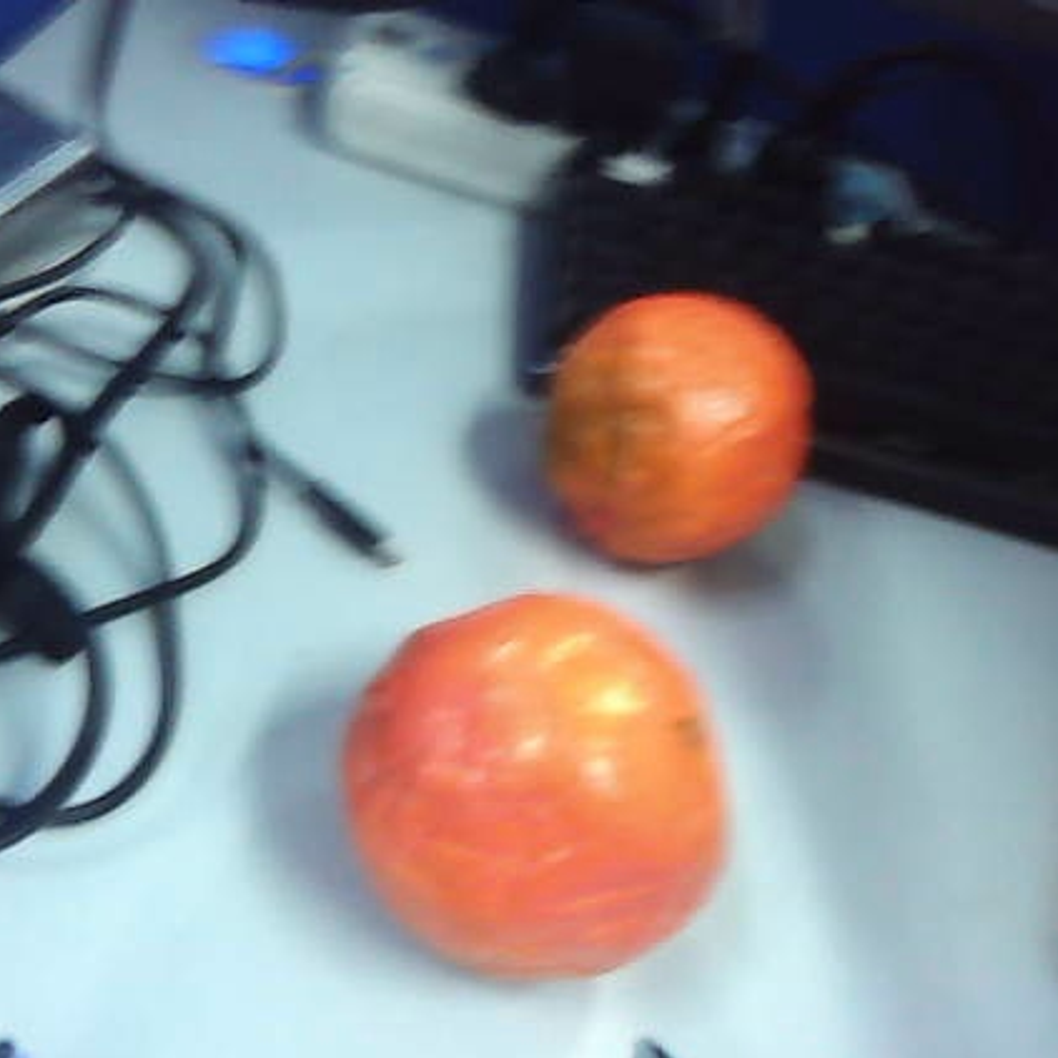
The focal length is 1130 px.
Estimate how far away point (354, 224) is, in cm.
44.2
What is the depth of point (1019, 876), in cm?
30.0
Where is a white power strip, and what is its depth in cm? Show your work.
Position in the image: (397, 111)
Endpoints: (324, 63), (571, 147)
Size in pixels = √((571 - 324)² + (147 - 63)²) = 261 px
Physical size ≈ 10.7 cm
Distance = focal length × physical size / size in pixels = 1130 × 10.7 / 261 = 46.3 cm
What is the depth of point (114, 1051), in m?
0.212
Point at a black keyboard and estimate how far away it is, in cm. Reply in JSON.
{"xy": [994, 377], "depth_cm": 40.9}
